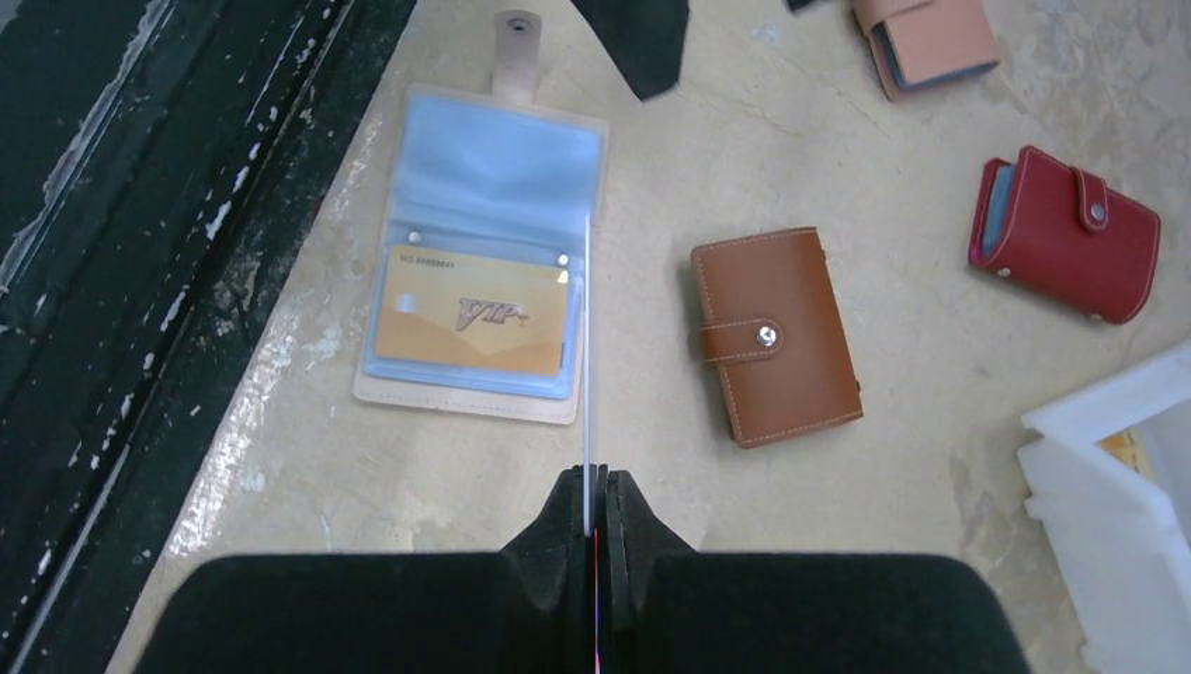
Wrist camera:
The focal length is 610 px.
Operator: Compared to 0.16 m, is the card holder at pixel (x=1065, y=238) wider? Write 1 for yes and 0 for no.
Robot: 0
